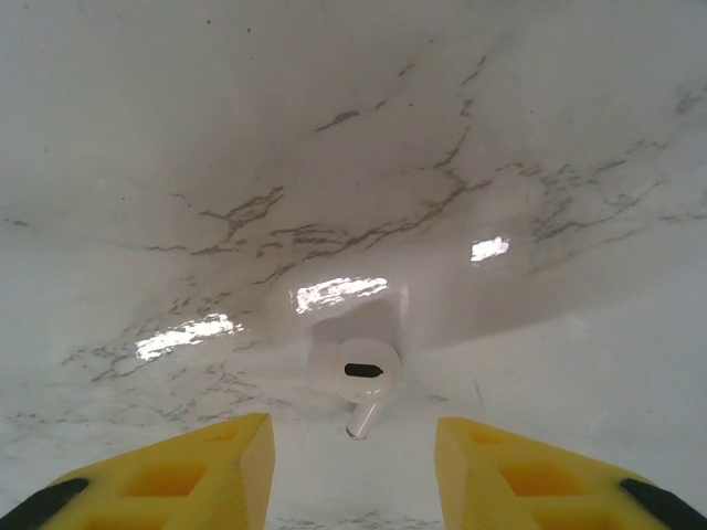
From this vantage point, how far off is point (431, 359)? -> roughly 110 mm
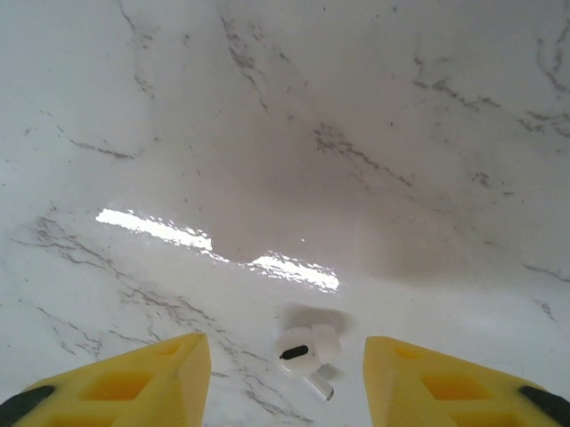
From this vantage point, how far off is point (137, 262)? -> roughly 117 mm
